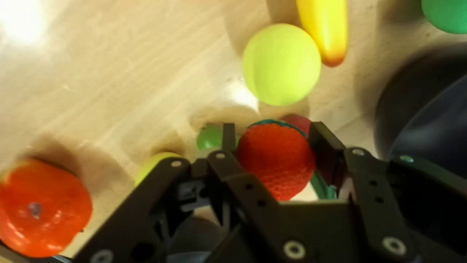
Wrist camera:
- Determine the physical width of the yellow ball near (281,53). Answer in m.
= 0.058
